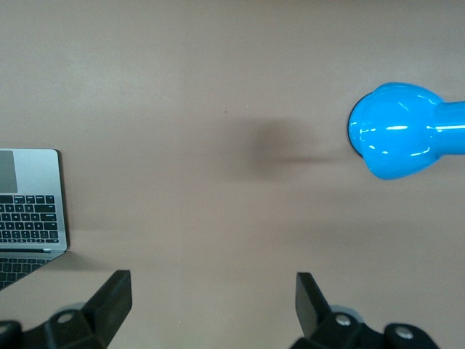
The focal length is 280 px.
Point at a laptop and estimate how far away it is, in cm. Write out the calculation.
Location: (33, 223)
Edges: (34, 149), (34, 270)
Apparent size = 270 − 149 = 121 px
Real size ≈ 23.3 cm
Distance = focal length × real size ÷ apparent size = 280 × 23.3 ÷ 121 = 53.9 cm
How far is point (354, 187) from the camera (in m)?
0.574
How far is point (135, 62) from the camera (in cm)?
52.4
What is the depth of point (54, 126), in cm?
54.1
